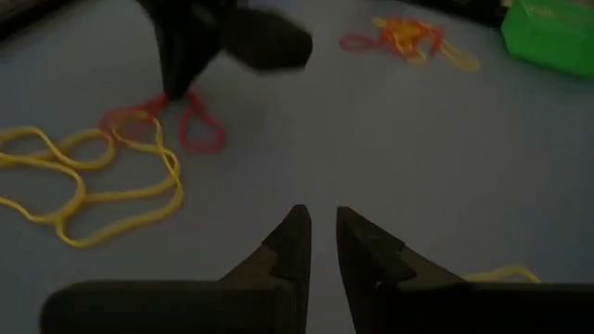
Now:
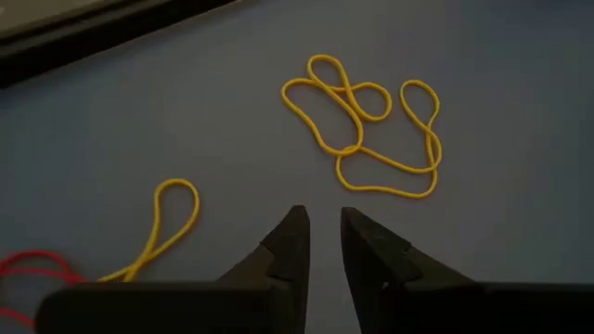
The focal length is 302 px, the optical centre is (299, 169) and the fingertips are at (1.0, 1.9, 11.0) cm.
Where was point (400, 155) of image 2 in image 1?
[137, 183]
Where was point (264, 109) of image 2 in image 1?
out of view
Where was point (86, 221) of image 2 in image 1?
out of view
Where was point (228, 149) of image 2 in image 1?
out of view
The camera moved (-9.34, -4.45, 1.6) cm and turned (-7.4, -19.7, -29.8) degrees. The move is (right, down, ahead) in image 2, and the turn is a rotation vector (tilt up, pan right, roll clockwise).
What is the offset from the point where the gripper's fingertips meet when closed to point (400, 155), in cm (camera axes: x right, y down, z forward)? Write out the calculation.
Match in image 1: (137, 183)
Lens distortion: small
Corrected for the turn = (137, 183) rotated by (7.4, 19.7, 29.8) degrees = (271, 96)
Parallax in x = 271 - 400 = -129 px
Pixels from centre = 271 - 299 = -28 px
Depth = (focal length * move right - pixels from centre * move ahead) / parallax = (302 * (-9.34) - (-28) * 1.6) / (-129) = (-2820.68 - (-44.8)) / (-129) = -2775.88 / (-129) = 21.5 cm
Right of the camera = (x - centre x) * depth / focal length = (400 - 299) * 21.5 / 302 = 7.2 cm
Down from the camera = (y - centre y) * depth / focal length = (155 - 169) * 21.5 / 302 = -1.0 cm
Offset = (right, down, depth) - fingertips = (7.2, -1.0, 21.5) - (1.0, 1.9, 11.0) = (6.2, -2.9, 10.5) cm
Between the fingers? no
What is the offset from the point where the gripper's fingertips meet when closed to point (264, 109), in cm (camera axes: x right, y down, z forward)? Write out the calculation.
Match in image 1: out of view, so can't triangulate
Estimated depth: about 20.4 cm
Right of the camera = (x - centre x) * depth / focal length = (264 - 299) * 20.4 / 302 = -2.4 cm
Down from the camera = (y - centre y) * depth / focal length = (109 - 169) * 20.4 / 302 = -4.1 cm
Offset = (right, down, depth) - fingertips = (-2.4, -4.1, 20.4) - (1.0, 1.9, 11.0) = (-3.4, -6.0, 9.4) cm
Between the fingers? no
